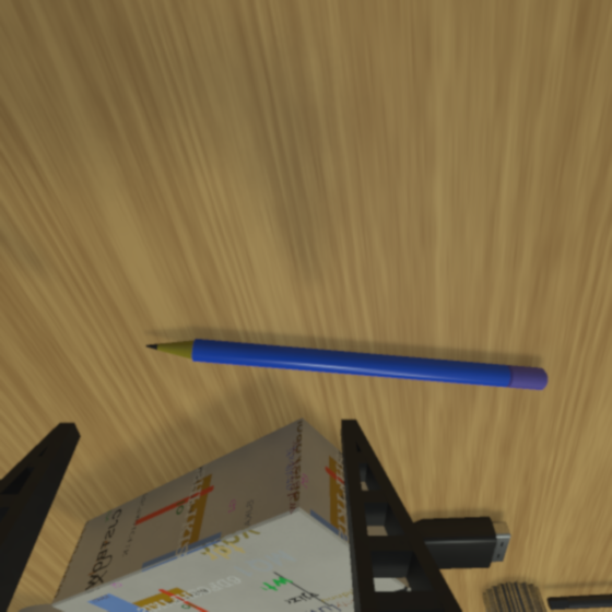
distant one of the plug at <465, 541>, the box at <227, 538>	plug
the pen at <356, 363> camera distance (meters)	0.155
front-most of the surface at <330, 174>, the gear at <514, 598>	surface at <330, 174>
